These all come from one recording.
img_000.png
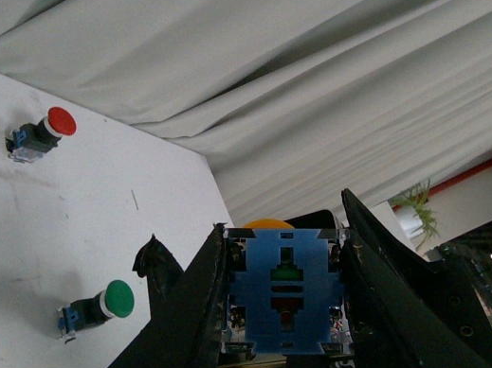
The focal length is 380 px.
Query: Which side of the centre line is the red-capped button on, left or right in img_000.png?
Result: left
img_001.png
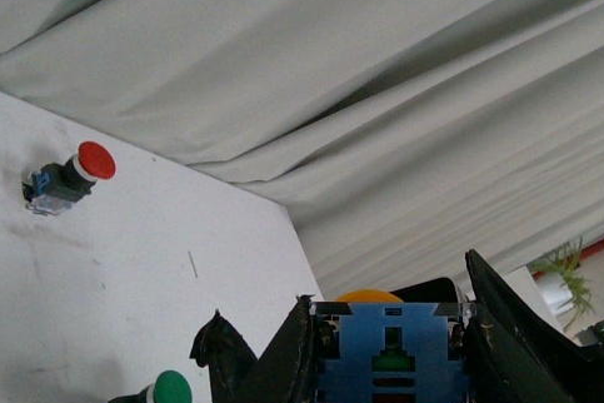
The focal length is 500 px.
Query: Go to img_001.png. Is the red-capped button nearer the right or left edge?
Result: left
